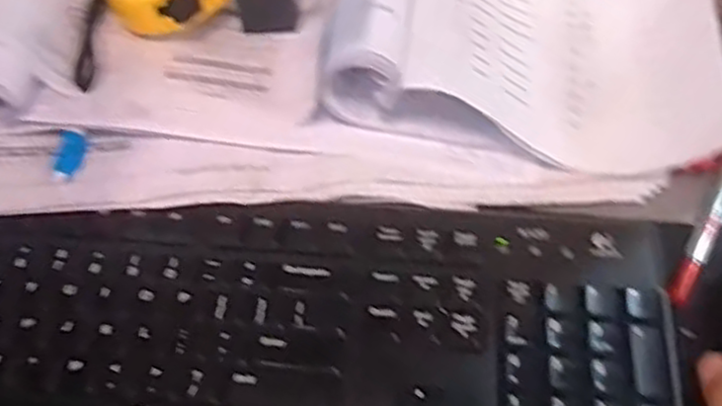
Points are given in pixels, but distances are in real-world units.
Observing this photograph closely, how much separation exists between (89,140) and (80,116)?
0.051 feet

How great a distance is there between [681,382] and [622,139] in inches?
5.73

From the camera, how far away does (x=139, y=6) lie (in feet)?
1.425

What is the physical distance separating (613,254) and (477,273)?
69 mm

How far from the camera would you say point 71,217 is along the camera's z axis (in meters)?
0.382

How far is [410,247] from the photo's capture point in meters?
0.367

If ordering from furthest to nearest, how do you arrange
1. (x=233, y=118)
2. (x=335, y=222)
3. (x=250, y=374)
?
(x=233, y=118) > (x=335, y=222) > (x=250, y=374)

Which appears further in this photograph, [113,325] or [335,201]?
[335,201]

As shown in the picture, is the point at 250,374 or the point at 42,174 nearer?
the point at 250,374

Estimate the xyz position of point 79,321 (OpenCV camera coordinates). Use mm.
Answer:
(-133, 56, 346)

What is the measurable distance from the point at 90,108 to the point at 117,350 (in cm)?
15.0

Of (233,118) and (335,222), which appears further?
(233,118)

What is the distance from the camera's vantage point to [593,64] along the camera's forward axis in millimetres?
461

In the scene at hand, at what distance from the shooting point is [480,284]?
0.354 m

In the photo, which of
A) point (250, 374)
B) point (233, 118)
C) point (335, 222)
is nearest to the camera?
point (250, 374)

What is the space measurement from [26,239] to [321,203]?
0.152 metres

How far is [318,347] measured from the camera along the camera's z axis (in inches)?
13.33

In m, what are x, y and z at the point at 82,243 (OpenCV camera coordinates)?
(-0.141, 0.021, 0.372)

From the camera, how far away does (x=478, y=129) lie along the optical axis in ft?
1.373

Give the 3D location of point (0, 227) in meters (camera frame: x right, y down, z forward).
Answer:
(-0.186, 0.013, 0.378)

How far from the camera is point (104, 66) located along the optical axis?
43.0 centimetres

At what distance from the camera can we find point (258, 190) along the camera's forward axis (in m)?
0.387
